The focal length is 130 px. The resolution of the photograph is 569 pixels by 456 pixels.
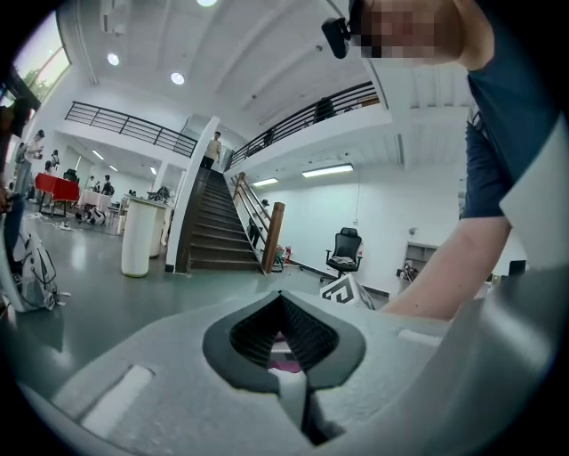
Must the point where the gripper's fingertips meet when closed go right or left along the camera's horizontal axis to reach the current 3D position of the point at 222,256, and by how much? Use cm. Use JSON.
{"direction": "left", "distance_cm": 99.9}

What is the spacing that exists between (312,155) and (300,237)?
202.9 cm

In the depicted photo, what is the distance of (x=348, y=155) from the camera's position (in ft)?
7.938

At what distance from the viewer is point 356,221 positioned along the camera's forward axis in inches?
100.66

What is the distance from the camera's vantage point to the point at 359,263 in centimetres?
214.3

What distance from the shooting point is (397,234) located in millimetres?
1970

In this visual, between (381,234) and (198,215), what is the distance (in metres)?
3.545

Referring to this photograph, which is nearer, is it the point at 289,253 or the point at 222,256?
the point at 222,256

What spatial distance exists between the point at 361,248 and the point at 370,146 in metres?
1.957

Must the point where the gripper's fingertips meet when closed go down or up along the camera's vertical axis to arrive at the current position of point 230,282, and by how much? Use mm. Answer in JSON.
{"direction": "down", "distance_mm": 655}

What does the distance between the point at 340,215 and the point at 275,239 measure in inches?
61.10

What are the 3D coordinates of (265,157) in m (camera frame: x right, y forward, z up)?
(-0.440, 3.047, 1.692)

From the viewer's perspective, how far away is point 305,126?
2.777 m

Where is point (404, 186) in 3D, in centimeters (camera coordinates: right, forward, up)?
(227.1, 196.8, 75.1)

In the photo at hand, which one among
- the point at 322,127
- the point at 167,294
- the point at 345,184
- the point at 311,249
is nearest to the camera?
the point at 167,294

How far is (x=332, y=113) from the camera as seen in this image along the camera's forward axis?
211.2 centimetres

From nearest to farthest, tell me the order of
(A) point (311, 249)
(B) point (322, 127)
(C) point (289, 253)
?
(B) point (322, 127)
(A) point (311, 249)
(C) point (289, 253)

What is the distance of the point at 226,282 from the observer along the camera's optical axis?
151.0 cm

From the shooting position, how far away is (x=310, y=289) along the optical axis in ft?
6.294

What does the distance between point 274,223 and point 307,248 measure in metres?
1.365

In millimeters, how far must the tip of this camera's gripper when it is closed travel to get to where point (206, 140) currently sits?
1980

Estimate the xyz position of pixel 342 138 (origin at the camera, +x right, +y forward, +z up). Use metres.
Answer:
(0.927, 1.778, 1.376)

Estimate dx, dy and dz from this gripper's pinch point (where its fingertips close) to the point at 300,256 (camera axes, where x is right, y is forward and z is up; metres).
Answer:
(0.444, 3.286, -0.712)

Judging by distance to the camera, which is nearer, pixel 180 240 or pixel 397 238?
pixel 180 240

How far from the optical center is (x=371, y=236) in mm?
2315

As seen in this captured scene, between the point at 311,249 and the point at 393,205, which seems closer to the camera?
the point at 393,205

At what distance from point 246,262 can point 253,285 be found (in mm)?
652
